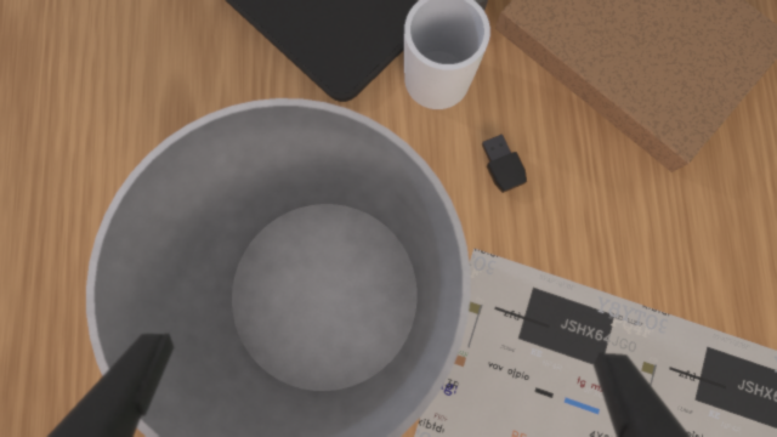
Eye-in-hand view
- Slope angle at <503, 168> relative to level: 0°
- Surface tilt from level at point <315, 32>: 0°
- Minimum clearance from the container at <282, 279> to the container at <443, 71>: 2.4 in
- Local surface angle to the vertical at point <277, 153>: 3°
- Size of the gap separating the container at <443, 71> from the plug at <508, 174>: 1.1 in
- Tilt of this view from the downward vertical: 10°
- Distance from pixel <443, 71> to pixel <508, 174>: 2.7 in
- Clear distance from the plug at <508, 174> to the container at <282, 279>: 2.3 in
